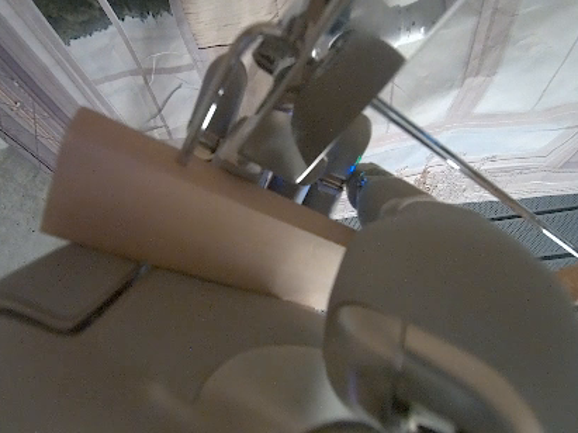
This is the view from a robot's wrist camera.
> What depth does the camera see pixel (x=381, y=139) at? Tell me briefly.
About 48.8 centimetres from the camera.
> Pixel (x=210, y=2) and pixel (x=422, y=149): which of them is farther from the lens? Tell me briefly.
That's pixel (x=422, y=149).
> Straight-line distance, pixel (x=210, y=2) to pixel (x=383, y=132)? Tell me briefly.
roughly 28.5 centimetres
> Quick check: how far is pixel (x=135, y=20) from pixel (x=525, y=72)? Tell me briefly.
They're about 49.0 centimetres apart.
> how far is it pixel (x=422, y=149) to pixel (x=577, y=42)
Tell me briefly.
Just about 20.4 centimetres.
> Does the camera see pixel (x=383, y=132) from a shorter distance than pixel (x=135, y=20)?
no
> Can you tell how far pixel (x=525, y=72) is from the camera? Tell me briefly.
40.1 centimetres, roughly.
